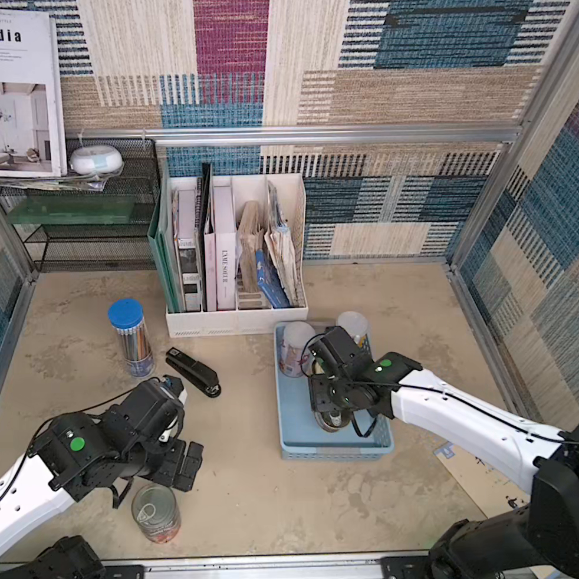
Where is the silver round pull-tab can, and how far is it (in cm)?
(154, 507), 73.5 cm
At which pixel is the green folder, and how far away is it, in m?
(162, 231), 0.847 m
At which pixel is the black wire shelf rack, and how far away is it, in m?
(83, 223), 0.970 m
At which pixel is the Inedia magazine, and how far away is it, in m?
(12, 120), 0.798 m
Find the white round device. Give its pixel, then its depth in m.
(99, 158), 0.871 m
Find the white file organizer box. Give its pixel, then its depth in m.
(237, 247), 0.957 m
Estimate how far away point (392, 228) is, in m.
1.197
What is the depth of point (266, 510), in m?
0.835
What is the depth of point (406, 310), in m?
1.137
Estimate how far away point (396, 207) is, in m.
1.147
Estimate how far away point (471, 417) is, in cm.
51.0
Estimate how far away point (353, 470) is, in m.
0.875
